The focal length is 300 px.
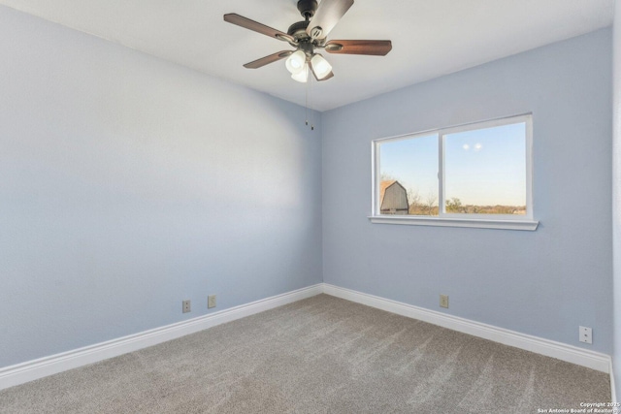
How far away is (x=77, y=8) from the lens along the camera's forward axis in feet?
6.24

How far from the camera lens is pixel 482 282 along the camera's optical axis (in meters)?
2.62

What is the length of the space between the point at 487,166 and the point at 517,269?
0.92 m

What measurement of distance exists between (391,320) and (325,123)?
2.53m

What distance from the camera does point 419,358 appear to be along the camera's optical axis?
2.26 m

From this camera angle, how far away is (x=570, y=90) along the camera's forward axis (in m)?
2.18

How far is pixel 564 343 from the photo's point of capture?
7.25 feet

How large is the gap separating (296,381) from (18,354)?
1818 millimetres

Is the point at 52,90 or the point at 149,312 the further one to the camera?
the point at 149,312

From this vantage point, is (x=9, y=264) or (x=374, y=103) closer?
(x=9, y=264)

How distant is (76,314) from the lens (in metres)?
2.13

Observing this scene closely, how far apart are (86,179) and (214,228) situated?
1.10 metres

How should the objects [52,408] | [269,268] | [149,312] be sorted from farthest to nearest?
[269,268] > [149,312] > [52,408]

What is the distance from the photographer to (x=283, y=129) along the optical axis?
3.53m

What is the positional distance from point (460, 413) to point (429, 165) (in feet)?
7.13

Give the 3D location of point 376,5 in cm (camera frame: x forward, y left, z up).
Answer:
(185, -42, 126)

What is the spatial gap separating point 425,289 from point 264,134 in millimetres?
2381

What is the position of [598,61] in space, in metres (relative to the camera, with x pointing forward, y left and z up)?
(2.07, -2.01, 1.02)

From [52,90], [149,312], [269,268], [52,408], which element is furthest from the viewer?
[269,268]

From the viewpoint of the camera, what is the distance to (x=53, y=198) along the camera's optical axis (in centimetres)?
205

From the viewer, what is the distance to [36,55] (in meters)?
1.99

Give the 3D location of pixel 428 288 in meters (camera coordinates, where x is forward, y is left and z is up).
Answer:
(2.97, -1.18, -0.82)
